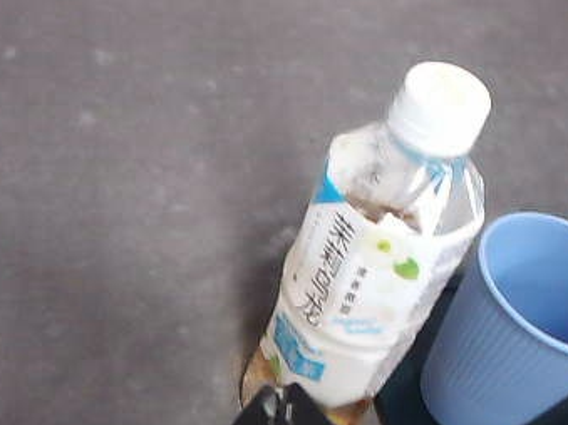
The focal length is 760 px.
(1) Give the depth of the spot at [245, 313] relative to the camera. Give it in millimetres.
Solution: 425mm from the camera.
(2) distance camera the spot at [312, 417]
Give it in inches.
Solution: Somewhere near 4.2in.
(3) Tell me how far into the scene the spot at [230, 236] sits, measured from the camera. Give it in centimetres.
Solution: It's 46.1cm away.
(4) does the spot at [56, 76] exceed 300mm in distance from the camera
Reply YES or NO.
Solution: YES
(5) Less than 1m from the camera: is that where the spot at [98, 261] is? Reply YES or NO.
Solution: YES
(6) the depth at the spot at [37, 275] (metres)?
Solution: 0.410m.
